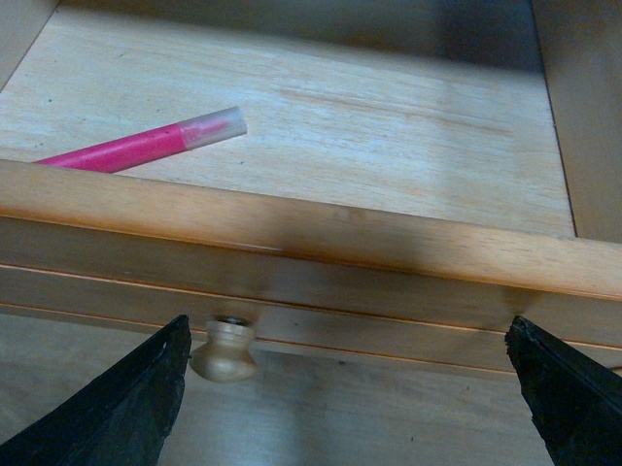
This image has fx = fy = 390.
**So how far away from us is the knob at 224,352 in this picture?
A: 6.9 cm B: 11.4 cm**
B

**The pink marker at 145,147 vs the open drawer at 291,231, which is nearer the lens?
A: the open drawer B: the pink marker**
A

**Pixel 352,164 further away than pixel 180,234?
A: Yes B: No**
A

**Say which is more distant from the camera: pixel 138,69 or pixel 607,312.
A: pixel 607,312 B: pixel 138,69**
B

**Identify the one closer to the camera: pixel 419,41 or pixel 300,125.
A: pixel 300,125 B: pixel 419,41**
A

**How far back from the lens is pixel 249,243?
A: 7.4 cm B: 1.6 cm C: 3.4 cm**
A

**need distance the knob at 224,352 to the pink marker at 145,147
A: 5.9 cm B: 12.3 cm**
B

